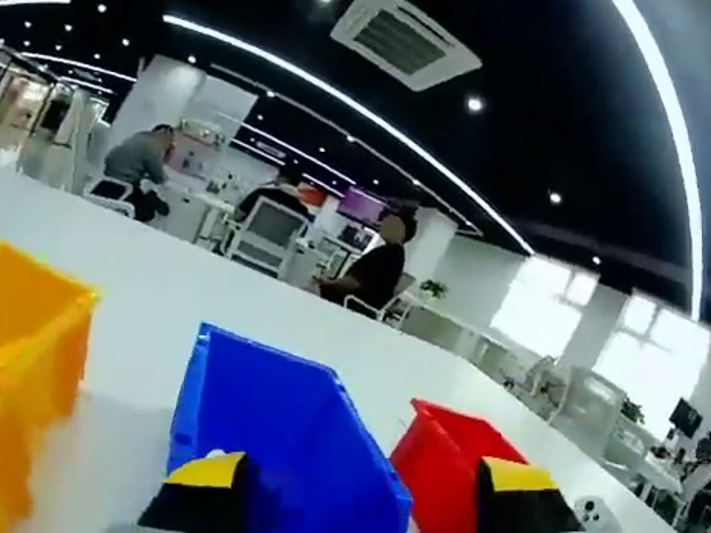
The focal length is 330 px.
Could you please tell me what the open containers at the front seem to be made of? They seem to be made of plastic.
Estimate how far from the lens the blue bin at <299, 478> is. Its depth is about 7.4 inches.
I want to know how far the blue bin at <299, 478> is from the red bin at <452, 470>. My estimate is 4.4 inches.
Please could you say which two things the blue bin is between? The blue bin is between an orange bin and a red bin.
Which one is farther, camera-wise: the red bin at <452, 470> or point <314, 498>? That would be the red bin at <452, 470>.
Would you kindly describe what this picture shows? It is a tilted view of a bright office with a dark ceiling and people seated in the background, with orange, blue and red bins on a white table in front and yellow-and-black gripper tips at the bottom.
